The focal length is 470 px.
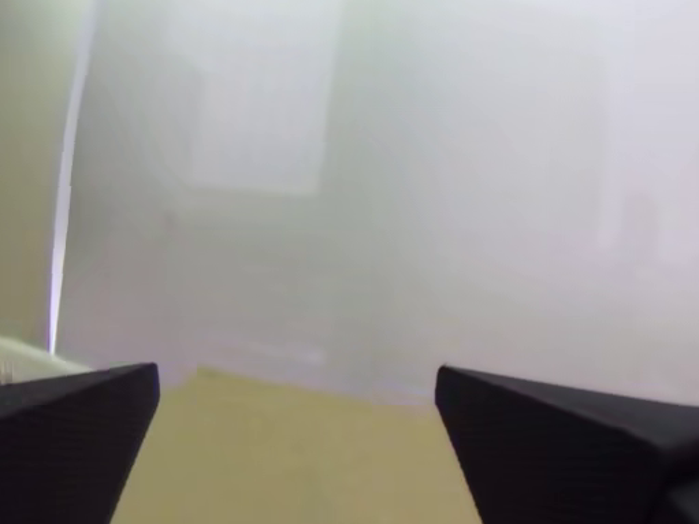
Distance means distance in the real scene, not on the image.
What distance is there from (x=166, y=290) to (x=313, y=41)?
1.510ft

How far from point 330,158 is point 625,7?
1.862 feet

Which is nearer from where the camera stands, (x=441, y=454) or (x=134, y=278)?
(x=441, y=454)

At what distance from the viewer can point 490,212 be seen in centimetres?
65.3

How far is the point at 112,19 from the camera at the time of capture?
0.71 metres

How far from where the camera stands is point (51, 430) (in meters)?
0.06

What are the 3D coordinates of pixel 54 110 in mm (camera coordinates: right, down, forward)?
(-555, -293, 737)

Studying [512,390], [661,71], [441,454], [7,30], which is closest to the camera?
[512,390]

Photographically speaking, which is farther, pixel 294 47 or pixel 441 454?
pixel 294 47

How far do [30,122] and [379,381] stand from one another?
0.81 meters

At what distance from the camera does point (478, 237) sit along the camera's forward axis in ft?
2.16

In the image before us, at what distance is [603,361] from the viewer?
0.64 metres

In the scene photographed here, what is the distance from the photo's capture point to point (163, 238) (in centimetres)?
71.6

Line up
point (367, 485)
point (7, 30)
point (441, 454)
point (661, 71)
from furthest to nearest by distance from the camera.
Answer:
point (7, 30), point (661, 71), point (441, 454), point (367, 485)

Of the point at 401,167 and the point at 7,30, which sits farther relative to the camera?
the point at 7,30

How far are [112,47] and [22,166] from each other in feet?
0.99

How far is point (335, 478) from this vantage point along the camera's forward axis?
0.38 m

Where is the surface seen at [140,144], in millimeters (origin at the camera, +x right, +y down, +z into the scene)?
(-345, -198, 714)

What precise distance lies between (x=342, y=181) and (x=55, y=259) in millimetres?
550

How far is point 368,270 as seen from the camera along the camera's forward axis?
0.68m

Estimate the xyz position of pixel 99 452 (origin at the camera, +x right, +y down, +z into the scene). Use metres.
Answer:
(-0.044, 0.035, 0.072)

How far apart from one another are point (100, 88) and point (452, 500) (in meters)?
0.82

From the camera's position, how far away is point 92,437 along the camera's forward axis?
2.76 inches
